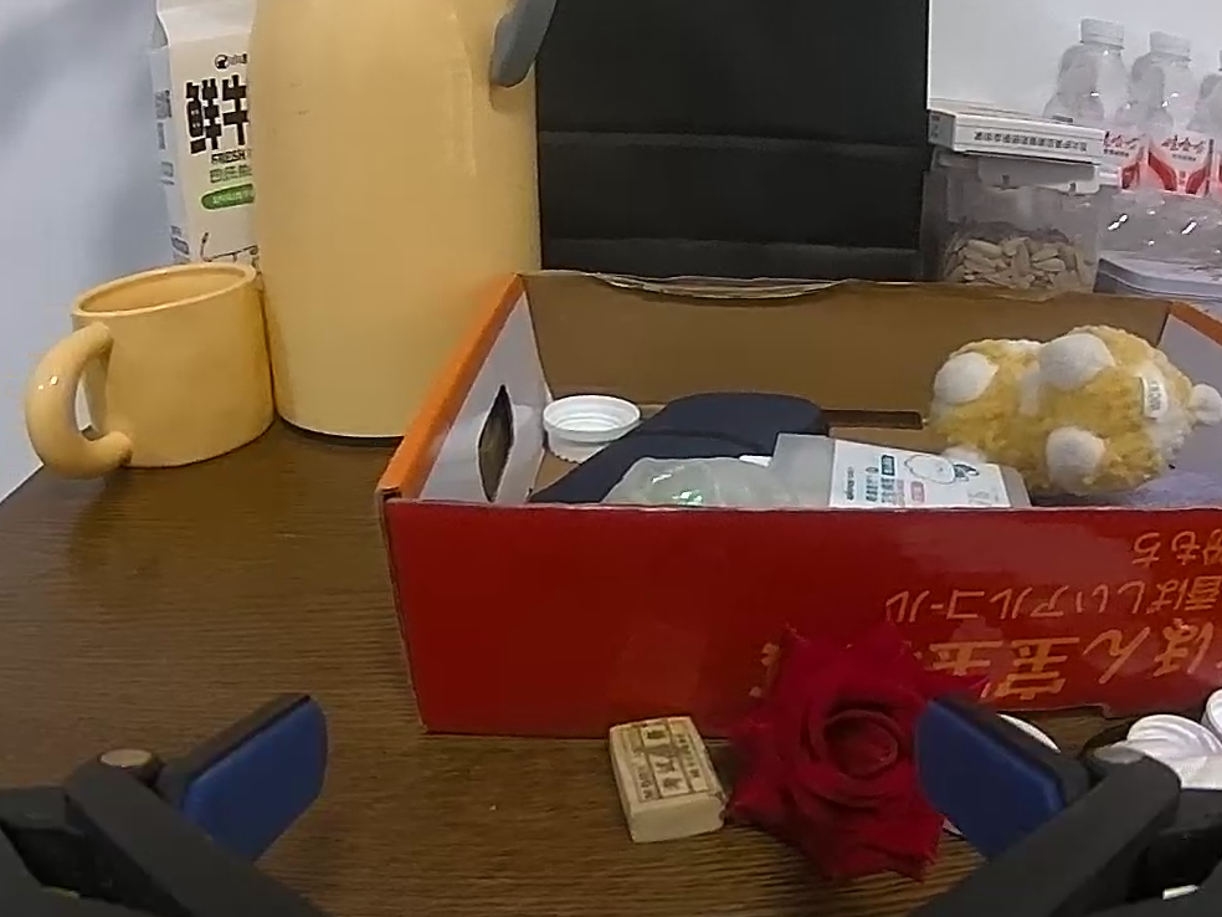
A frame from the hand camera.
Q1. To centre the mug, which direction would be productive to pan, right or left?
A1. left

Q2. Should a centred tool travel away from or towards the right side of the frame to grab the mug?
A2. away from

Q3. Relative to the jug, is the camera's pointing error a rightward one?
A3. yes

Q4. A snug case is made for the mug and another for the small block seen at (665, 761). Which case should the gripper reach for to store the mug, the bigger box or the smaller box?
A4. the bigger box

Q5. Held at the same distance in front of a wrist camera, which would block less of the view, the mug or the small block seen at (665, 761)?
A5. the small block

Q6. Would shoving the jug leftward bring it closer to the middle of the picture?
A6. no

